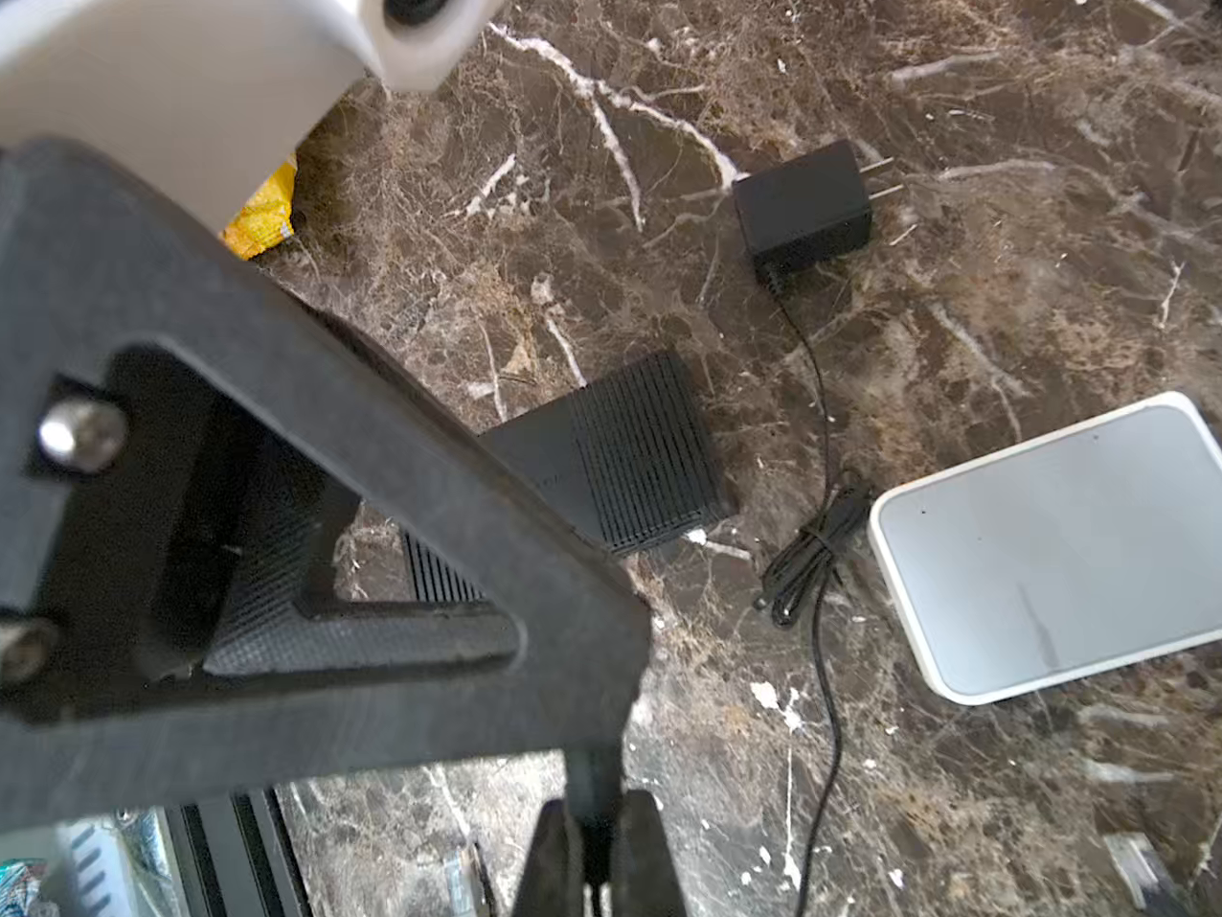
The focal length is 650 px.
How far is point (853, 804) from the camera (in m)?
0.228
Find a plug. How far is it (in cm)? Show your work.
Position in the image: (807, 206)
Opposite edges: (801, 156), (839, 255)
Apparent size = √((839 − 801)² + (255 − 156)²) = 106 px
True size ≈ 4.1 cm
Depth = focal length × true size ÷ apparent size = 650 × 4.1 ÷ 106 = 25.1 cm
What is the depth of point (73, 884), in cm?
32.3
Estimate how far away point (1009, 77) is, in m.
0.271
